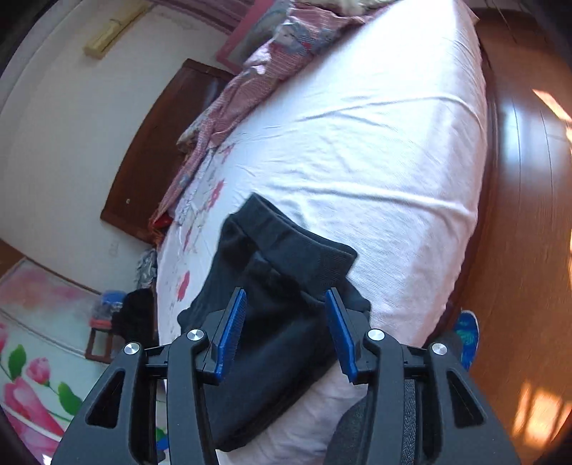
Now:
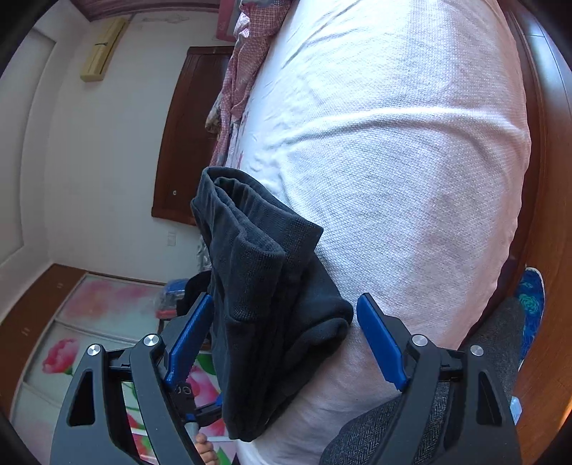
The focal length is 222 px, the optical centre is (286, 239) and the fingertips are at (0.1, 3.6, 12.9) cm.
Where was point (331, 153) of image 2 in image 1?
[359, 210]
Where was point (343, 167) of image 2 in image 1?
[368, 222]
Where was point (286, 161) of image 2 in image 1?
[307, 205]
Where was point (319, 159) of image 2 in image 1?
[346, 211]
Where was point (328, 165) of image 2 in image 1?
[355, 217]
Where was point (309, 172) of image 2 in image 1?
[335, 219]
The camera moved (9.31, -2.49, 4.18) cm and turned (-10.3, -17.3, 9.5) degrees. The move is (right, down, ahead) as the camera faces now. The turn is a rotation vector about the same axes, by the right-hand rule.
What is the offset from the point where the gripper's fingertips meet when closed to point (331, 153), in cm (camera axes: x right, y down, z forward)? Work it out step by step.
Match in image 1: (359, 210)
Lens distortion: small
Without the rotation = (359, 210) rotated by (10.3, 17.3, -9.5) degrees = (439, 138)
Parallax in x = 439 - 331 = 108 px
Pixels from centre = 439 - 286 = 153 px
Depth = (focal length * move right - pixels from centre * move ahead) / parallax = (222 * 9.31 - 153 * 4.18) / 108 = (2066.82 - 639.54) / 108 = 1427.28 / 108 = 13.2 cm
Right of the camera: about 2.9 cm
Down from the camera: about -5.5 cm
From the fingertips = (right, down, depth) - fingertips = (2.9, -5.5, 13.2) - (0.1, 3.6, 12.9) = (2.8, -9.1, 0.3) cm
Between the fingers? no
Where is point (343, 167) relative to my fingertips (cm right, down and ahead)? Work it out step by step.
Match in image 1: (368, 222)
Lens distortion: small
Without the rotation = (368, 222) rotated by (10.3, 17.3, -9.5) degrees = (453, 151)
Parallax in x = 453 - 343 = 110 px
Pixels from centre = 453 - 286 = 167 px
Depth = (focal length * move right - pixels from centre * move ahead) / parallax = (222 * 9.31 - 167 * 4.18) / 110 = (2066.82 - 698.06) / 110 = 1368.76 / 110 = 12.4 cm
Right of the camera: about 3.4 cm
Down from the camera: about -4.3 cm
From the fingertips = (right, down, depth) - fingertips = (3.4, -4.3, 12.4) - (0.1, 3.6, 12.9) = (3.3, -7.9, -0.5) cm
Between the fingers? no
